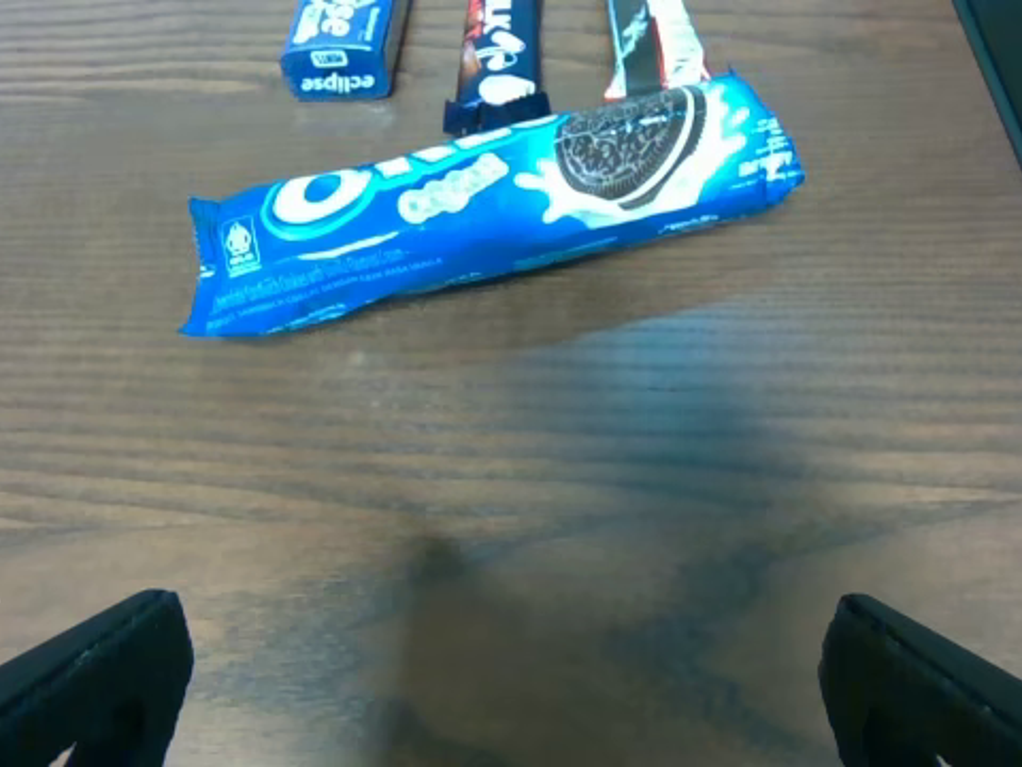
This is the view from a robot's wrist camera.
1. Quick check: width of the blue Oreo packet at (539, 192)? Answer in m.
0.041 meters
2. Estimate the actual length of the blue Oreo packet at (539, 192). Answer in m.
0.170 meters
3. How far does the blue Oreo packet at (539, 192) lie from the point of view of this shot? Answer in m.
0.192 meters
